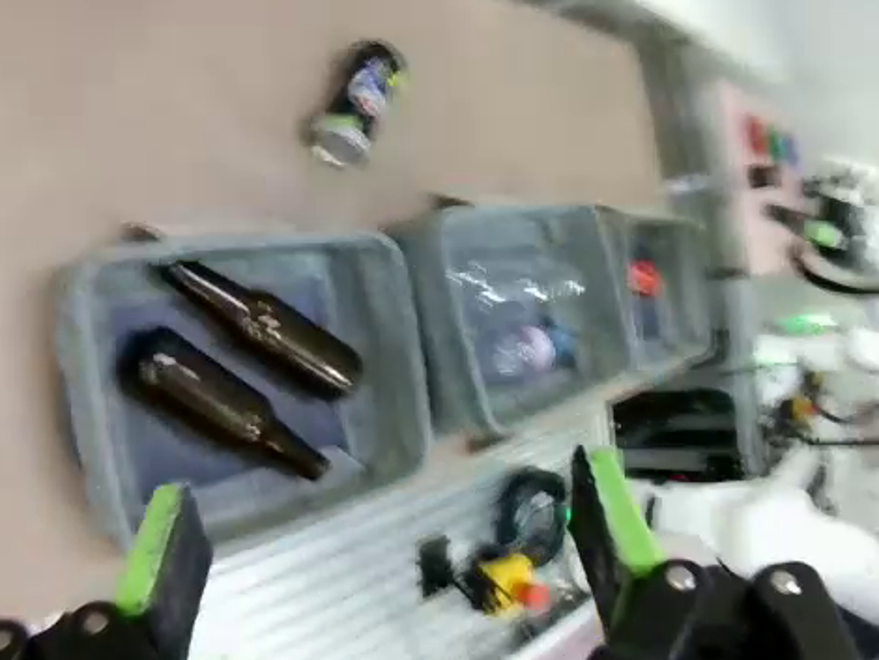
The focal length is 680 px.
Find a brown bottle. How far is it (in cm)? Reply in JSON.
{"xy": [165, 374], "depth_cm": 48.2}
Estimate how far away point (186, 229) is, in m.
0.552
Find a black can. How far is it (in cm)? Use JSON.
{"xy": [374, 71], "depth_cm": 64.2}
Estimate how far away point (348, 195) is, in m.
0.669
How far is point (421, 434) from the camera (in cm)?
59.4
